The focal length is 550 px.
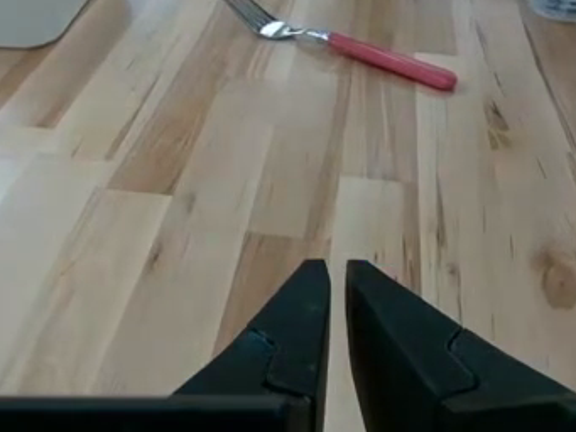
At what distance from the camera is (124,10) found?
0.441 m

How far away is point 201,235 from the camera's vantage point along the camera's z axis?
10.82 inches

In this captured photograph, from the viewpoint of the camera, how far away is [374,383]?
3.29 inches

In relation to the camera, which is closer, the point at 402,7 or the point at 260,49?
the point at 260,49

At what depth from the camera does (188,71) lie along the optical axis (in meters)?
0.379

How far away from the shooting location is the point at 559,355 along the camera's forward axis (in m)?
0.231

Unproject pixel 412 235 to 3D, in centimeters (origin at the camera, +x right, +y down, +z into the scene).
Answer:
(6.3, 1.0, 27.6)

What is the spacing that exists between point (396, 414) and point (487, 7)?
1.492 feet

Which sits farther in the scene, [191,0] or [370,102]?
[191,0]

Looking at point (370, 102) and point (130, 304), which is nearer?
point (130, 304)

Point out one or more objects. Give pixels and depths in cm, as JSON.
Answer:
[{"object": "red-handled fork", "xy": [364, 51], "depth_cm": 38.2}]

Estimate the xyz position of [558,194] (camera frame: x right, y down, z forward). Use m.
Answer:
(0.148, -0.012, 0.297)

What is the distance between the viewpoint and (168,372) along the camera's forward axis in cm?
22.4

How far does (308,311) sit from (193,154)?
9.80 inches

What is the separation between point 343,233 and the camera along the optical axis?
0.276 meters

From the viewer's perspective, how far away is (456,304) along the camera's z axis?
0.813 ft

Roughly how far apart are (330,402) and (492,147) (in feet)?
0.620

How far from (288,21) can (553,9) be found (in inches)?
8.58
